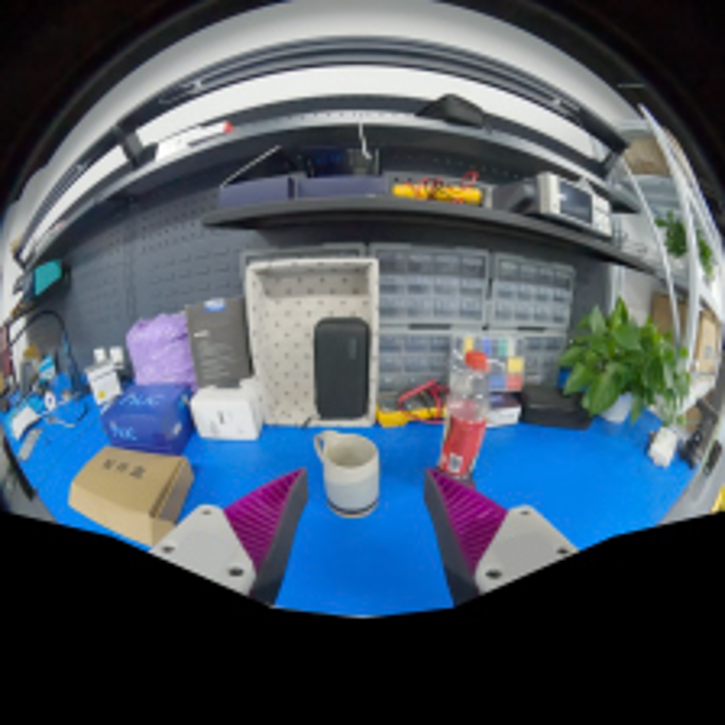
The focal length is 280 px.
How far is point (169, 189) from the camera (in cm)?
60.7
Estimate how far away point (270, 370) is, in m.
0.623
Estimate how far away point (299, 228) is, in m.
0.693
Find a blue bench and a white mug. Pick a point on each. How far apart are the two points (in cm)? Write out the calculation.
Blue bench: at (373, 535), depth ≈ 34.2 cm
White mug: at (347, 474), depth ≈ 34.1 cm
Offset across the image ≈ 10.6 cm
Depth offset = 34.2 − 34.1 = 0.1 cm
Distance = √(offset across the image² + depth offset²) = √(10.6² + 0.1²) = 10.6 cm
